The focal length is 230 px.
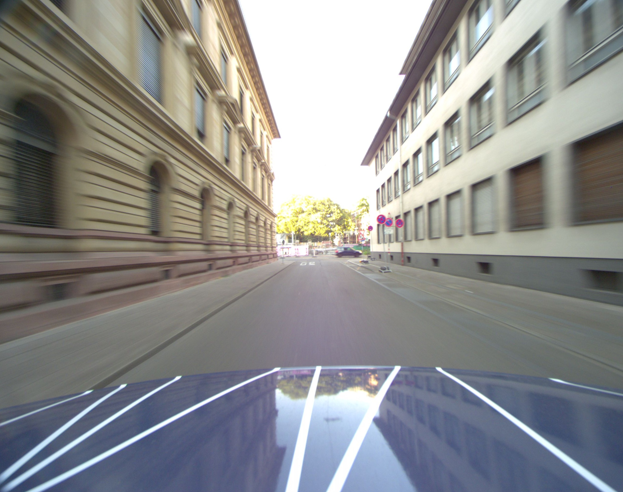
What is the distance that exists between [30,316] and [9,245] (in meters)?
1.35

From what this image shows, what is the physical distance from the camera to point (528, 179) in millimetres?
6850

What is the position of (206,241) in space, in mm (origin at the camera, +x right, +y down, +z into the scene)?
(-5239, -231, 11912)

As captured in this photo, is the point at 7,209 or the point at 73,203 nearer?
the point at 7,209

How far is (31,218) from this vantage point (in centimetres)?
540

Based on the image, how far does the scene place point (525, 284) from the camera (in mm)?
6815

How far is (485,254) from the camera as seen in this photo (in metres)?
8.43

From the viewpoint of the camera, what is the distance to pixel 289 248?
4937 cm

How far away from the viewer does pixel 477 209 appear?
9.01m

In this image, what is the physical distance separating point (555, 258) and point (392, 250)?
43.3 feet

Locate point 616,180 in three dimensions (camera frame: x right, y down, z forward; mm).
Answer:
(6487, -1397, 4749)

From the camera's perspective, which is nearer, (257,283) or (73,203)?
(73,203)

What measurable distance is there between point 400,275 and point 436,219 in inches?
140

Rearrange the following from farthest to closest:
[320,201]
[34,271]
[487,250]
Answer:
[320,201] → [487,250] → [34,271]

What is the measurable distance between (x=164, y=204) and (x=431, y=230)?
1264 cm

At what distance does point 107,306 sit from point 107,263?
1.02 metres

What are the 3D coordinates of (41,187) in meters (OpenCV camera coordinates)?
(-5.77, -1.25, 5.25)

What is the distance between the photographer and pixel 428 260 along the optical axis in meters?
12.9

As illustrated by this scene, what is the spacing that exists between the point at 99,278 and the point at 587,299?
11400 mm

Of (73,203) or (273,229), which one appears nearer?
(73,203)

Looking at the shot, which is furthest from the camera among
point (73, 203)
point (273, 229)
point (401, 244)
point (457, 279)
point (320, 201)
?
point (320, 201)

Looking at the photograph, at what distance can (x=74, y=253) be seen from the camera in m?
5.33

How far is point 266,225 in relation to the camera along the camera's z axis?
24931 mm
